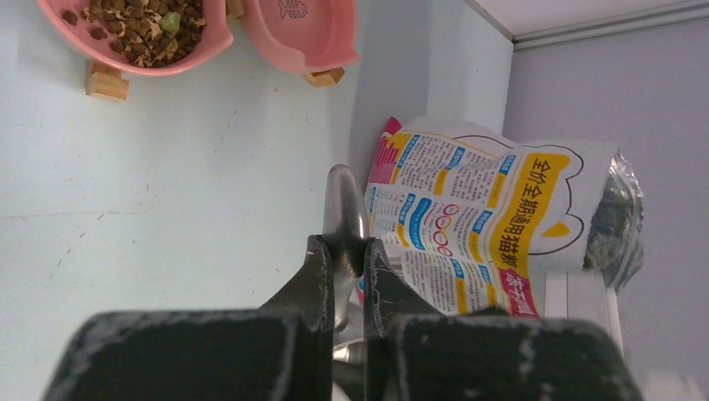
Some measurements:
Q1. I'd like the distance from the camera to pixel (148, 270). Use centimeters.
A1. Roughly 33.7 cm.

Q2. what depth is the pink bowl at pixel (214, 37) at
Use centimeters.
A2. Roughly 29.9 cm.

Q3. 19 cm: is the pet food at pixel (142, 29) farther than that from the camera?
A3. Yes.

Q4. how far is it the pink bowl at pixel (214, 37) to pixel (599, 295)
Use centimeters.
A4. Roughly 32.2 cm.

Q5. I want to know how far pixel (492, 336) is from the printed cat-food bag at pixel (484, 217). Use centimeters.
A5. Roughly 34.6 cm.

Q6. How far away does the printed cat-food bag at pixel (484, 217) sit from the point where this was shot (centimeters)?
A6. Roughly 35.9 cm.

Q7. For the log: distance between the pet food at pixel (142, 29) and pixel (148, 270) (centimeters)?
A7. Roughly 21.0 cm.

